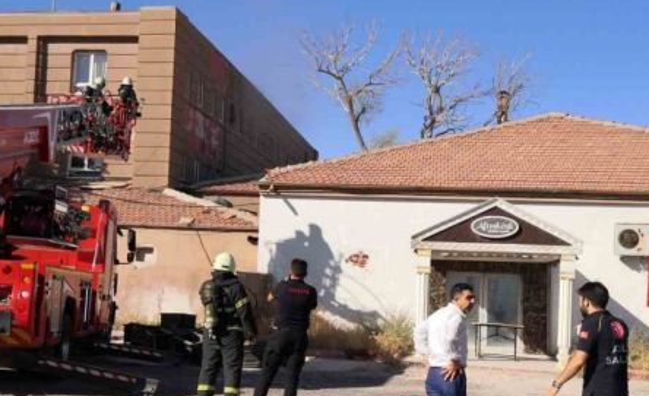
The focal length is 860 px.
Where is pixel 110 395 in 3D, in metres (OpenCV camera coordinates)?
(-2.70, 2.49, 10.75)

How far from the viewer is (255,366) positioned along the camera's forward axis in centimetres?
1502

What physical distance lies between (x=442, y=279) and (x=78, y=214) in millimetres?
10693

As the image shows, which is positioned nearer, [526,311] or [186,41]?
[526,311]

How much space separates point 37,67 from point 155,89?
4.29 metres

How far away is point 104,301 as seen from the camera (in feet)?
45.7

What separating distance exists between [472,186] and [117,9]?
15831mm

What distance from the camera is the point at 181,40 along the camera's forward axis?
27641 millimetres

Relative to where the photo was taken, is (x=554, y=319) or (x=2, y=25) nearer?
(x=554, y=319)

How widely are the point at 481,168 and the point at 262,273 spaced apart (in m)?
6.11

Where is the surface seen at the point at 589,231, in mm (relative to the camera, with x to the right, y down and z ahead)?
(6285, 803, 20722)

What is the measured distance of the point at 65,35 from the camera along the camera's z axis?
28.0m

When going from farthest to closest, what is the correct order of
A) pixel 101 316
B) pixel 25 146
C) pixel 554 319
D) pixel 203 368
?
pixel 554 319 → pixel 101 316 → pixel 25 146 → pixel 203 368

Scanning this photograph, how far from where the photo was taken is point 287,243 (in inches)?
826

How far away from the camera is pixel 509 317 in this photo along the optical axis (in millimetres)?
21122

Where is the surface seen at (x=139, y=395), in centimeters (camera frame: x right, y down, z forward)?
(-232, 248, 1070)

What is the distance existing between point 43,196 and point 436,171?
11.9m

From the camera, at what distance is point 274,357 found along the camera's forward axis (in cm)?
911

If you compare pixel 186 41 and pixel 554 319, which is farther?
pixel 186 41

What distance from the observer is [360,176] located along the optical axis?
2140 cm

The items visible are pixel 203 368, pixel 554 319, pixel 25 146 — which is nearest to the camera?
pixel 203 368

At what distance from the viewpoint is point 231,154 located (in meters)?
35.1

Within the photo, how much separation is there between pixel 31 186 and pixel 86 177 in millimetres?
996
